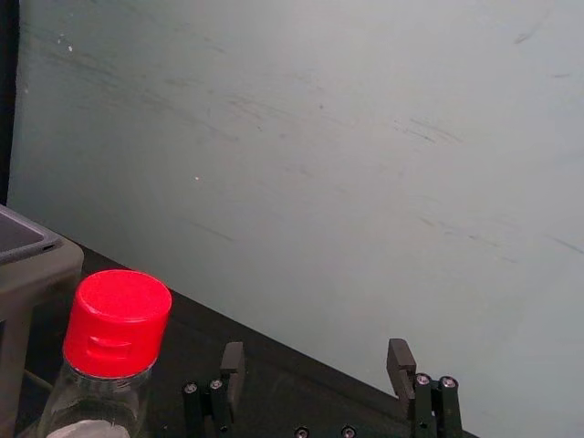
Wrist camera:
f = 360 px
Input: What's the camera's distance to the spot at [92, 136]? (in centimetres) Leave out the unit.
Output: 72.1
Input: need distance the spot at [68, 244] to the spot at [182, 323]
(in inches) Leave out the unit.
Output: 9.8
